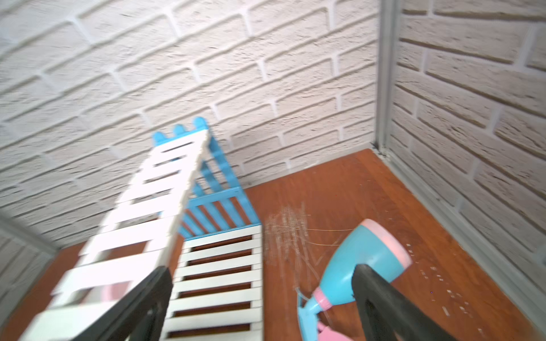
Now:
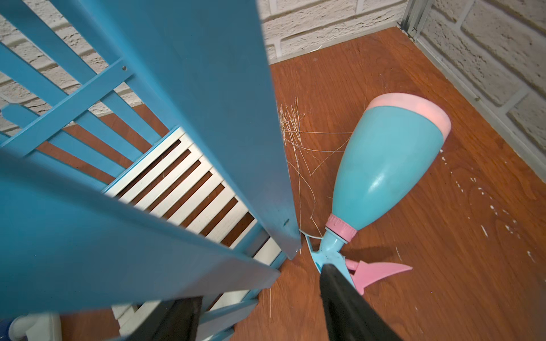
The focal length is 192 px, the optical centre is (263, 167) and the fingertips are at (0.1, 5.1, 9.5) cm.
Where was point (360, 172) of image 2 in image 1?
[340, 267]
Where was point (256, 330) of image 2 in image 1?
out of view
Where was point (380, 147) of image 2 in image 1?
[355, 255]
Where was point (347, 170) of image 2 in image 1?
[334, 263]
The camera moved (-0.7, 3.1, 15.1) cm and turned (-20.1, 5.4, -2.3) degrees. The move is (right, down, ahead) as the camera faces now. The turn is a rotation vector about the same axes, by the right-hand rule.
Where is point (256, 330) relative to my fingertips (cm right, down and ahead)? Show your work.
In image 1: out of view, so can't triangulate
Depth by eye ≈ 21.0 cm
Right of the camera ≈ -0.7 cm
Down from the camera ≈ 16.7 cm
Offset = (right, down, depth) − fingertips = (-0.7, 16.7, 21.0) − (0.1, 5.1, 9.5) = (-0.8, 11.6, 11.5) cm
Between the fingers? no
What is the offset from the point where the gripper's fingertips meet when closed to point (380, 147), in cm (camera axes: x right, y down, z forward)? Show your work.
In image 1: (355, 255)
Lens distortion: small
With the camera's turn undone = (355, 255) rotated by (20.1, -5.4, 2.3) degrees = (325, 183)
Shift in x = 325 − 380 = -55 px
Pixels from centre = 325 − 263 = 62 px
Depth = (focal length × move right − pixels from centre × move ahead) ÷ shift = (192 × (-0.7) − 62 × 15.1) ÷ (-55) = (-134.4 − 936.2) ÷ (-55) = -1070.6 ÷ (-55) = 19.5 cm
Right of the camera ≈ 12.0 cm
Down from the camera ≈ -1.9 cm
Offset = (right, down, depth) − fingertips = (12.0, -1.9, 19.5) − (0.1, 5.1, 9.5) = (11.9, -7.0, 10.0) cm
Between the fingers? no
